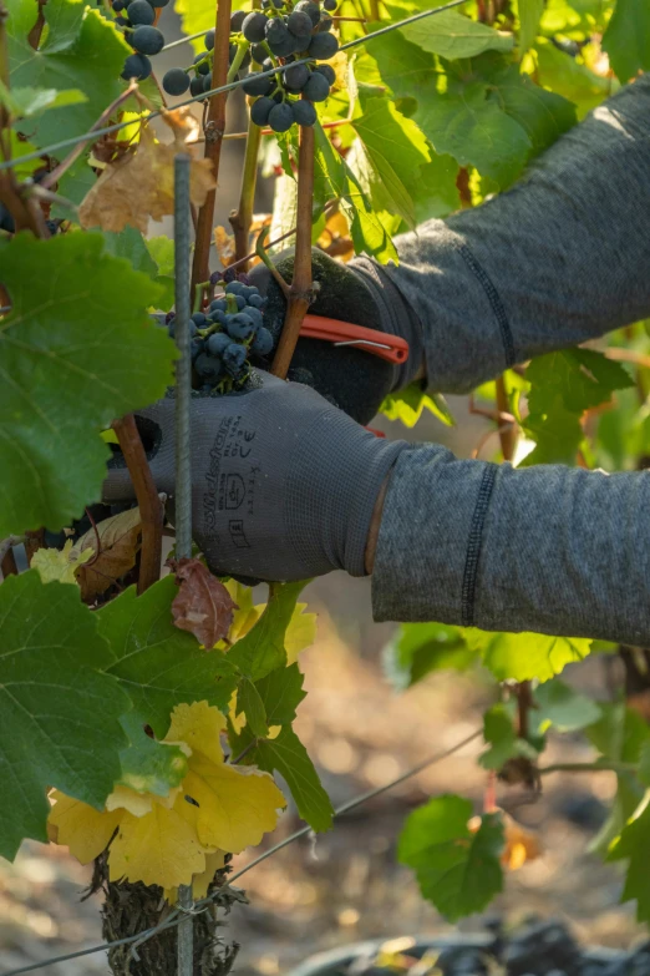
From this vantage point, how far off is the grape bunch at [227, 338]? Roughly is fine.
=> Seen from the camera, the grape bunch at [227, 338] lies at a depth of 0.90 m.
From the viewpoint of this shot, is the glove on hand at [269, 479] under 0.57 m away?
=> nope
